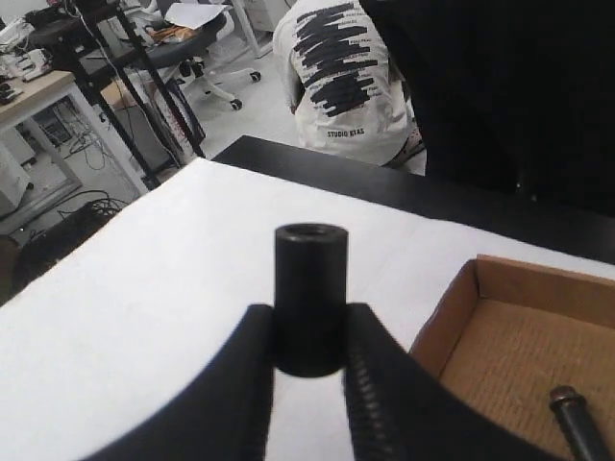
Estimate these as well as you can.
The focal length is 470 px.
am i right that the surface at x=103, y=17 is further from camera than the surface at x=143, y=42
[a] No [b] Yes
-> a
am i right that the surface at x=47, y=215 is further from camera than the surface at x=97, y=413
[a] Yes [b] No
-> a
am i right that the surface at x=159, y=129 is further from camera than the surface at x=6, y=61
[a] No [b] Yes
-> b
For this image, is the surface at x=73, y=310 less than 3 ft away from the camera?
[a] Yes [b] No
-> a
